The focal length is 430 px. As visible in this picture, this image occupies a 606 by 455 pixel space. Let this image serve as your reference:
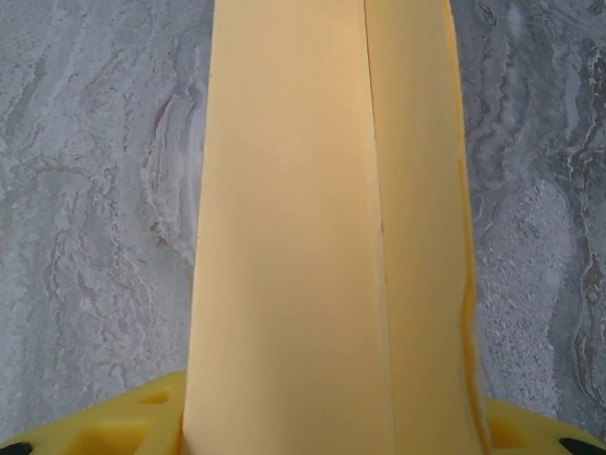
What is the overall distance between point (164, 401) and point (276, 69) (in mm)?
73

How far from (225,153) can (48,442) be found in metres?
0.058

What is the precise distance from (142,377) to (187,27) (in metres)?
0.177

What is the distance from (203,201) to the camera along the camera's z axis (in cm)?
8.2

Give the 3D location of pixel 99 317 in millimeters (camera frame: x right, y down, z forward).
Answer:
(-79, 35, 162)

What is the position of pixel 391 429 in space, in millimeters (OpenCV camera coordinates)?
(14, 33, 69)

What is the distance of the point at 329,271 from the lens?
7.9 cm

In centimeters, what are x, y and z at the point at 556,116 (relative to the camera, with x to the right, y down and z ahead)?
(17.3, -7.6, 29.7)

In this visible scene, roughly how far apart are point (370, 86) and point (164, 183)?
12.2 centimetres

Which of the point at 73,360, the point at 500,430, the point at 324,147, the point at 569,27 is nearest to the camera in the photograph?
the point at 500,430

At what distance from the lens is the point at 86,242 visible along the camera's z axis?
170 millimetres

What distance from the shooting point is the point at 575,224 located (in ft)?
0.866

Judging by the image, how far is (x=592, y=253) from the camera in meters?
0.260

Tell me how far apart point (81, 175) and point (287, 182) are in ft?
0.435

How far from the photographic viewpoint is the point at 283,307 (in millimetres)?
75

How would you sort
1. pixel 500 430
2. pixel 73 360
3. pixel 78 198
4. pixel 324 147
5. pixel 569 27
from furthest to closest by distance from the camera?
1. pixel 569 27
2. pixel 78 198
3. pixel 73 360
4. pixel 324 147
5. pixel 500 430

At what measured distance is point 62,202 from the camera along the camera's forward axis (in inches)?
6.80

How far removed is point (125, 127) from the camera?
0.194 meters

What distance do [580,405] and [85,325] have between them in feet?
0.777

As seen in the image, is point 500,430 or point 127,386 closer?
point 500,430

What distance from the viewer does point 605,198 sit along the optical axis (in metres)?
0.282

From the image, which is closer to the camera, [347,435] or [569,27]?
[347,435]

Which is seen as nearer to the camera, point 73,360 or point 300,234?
point 300,234
